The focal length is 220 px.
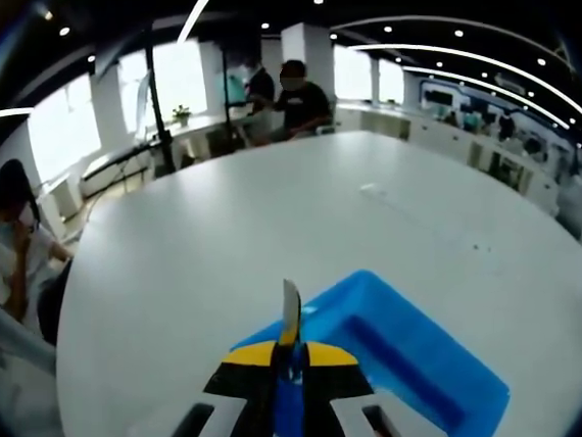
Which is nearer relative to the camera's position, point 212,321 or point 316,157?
point 212,321

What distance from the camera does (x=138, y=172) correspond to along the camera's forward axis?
3.08 meters

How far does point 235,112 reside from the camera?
2.06 meters

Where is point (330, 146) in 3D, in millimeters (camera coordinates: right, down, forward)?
(132, -244, 694)

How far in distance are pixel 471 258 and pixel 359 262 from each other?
0.582 feet

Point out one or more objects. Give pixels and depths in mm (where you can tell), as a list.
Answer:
- container (408, 367): 123 mm
- tweezers (289, 317)

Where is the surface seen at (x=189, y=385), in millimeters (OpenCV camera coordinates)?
(-85, 136, 124)

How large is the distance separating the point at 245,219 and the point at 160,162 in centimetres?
199.6

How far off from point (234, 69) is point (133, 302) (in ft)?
6.32

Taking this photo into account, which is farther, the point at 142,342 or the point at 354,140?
the point at 354,140

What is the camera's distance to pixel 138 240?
0.30m

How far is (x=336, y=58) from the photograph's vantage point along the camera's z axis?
12.107 feet

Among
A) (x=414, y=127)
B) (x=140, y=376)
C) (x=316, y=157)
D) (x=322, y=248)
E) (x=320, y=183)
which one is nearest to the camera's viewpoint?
(x=140, y=376)

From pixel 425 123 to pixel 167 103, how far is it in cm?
396.9

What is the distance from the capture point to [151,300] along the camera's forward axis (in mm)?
198

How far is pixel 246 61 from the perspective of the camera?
1.38 meters

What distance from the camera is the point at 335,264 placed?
0.788 feet

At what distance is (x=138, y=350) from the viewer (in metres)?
0.14
